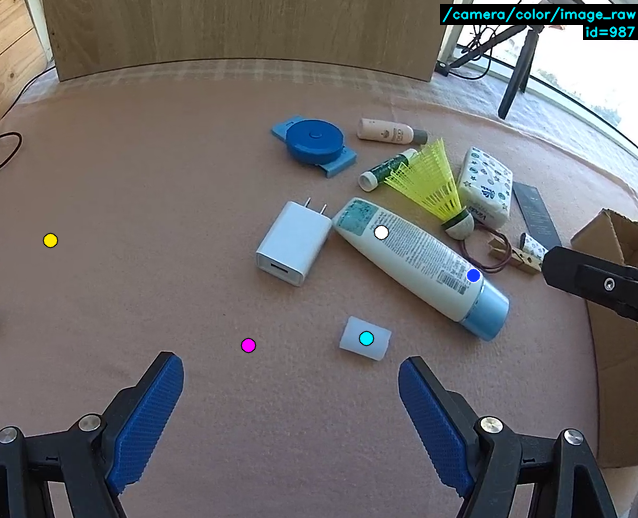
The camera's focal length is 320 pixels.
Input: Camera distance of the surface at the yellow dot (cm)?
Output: 19.9 centimetres.
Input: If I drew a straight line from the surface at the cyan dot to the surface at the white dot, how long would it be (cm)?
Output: 7.3 centimetres.
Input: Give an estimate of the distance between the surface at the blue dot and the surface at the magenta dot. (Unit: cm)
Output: 15.9 centimetres.
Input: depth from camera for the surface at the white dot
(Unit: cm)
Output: 21.8 centimetres.
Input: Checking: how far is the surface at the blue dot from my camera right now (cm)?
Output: 20.8 centimetres.
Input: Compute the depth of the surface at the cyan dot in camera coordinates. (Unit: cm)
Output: 19.3 centimetres.
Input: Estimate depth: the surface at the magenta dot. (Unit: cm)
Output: 19.1 centimetres.
